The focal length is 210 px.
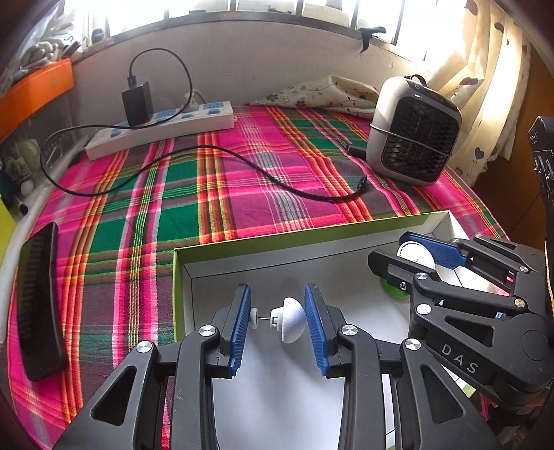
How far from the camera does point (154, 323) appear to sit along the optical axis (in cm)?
11.5

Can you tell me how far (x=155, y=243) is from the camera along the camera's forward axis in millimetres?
152

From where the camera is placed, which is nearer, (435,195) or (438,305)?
(438,305)

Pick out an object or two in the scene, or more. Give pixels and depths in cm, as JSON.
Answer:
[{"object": "open white box", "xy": [222, 254], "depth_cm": 12.5}]

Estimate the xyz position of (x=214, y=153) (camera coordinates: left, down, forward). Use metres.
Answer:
(0.076, -0.100, 0.239)

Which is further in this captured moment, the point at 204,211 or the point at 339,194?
the point at 339,194

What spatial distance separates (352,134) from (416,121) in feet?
0.525

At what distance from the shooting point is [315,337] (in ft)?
0.276

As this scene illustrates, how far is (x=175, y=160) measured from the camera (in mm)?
228

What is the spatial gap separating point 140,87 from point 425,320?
1.260 ft

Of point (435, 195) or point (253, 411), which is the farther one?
point (435, 195)

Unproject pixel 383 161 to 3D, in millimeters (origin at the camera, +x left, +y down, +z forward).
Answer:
(-128, -89, 222)

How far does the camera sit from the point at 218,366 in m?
0.061

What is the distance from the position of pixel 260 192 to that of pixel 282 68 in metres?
0.356

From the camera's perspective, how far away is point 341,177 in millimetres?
231

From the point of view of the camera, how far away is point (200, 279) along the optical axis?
137 mm

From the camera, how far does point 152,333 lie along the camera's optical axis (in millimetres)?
110

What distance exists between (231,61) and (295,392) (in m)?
0.506
